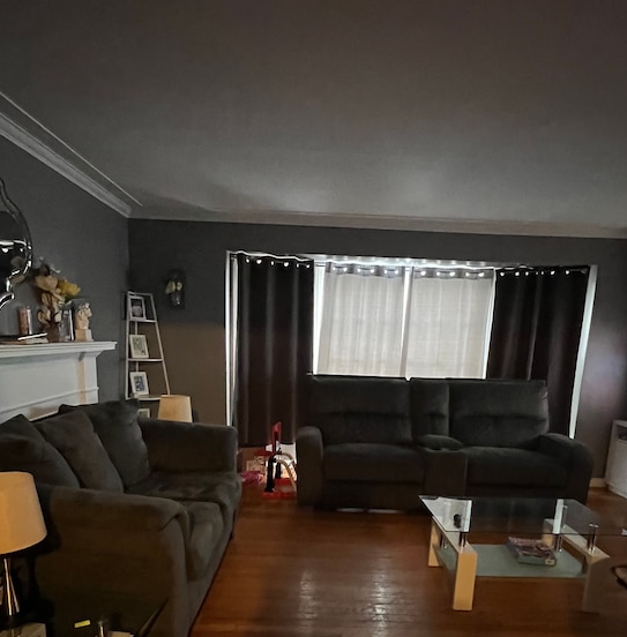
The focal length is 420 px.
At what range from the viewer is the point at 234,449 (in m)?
2.75

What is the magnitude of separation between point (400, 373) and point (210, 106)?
3163 mm

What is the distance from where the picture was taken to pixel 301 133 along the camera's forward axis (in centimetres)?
208

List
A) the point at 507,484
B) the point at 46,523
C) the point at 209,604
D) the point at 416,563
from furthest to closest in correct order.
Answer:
1. the point at 507,484
2. the point at 416,563
3. the point at 209,604
4. the point at 46,523

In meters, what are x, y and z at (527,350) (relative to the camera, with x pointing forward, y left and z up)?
(4.15, -2.13, -0.32)

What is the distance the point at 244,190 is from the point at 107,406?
68.2 inches

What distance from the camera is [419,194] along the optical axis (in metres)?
3.01

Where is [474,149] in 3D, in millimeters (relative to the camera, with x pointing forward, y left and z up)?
(2194, -846, 890)

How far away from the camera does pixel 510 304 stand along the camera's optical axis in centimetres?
419

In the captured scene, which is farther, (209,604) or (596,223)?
(596,223)

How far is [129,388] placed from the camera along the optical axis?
144 inches

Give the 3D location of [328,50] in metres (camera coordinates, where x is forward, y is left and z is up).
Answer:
(1.43, -0.05, 0.92)

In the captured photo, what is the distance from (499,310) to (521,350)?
1.46ft

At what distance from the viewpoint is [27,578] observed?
1610 millimetres

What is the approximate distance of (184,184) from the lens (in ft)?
9.74

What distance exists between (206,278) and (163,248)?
473 mm

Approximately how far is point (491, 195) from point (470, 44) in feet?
5.87

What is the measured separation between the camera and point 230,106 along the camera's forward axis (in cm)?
183

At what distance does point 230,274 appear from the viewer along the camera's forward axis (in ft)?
13.2

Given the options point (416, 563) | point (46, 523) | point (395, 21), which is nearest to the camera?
point (395, 21)

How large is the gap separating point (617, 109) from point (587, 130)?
0.66 ft

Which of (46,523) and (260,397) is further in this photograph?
(260,397)
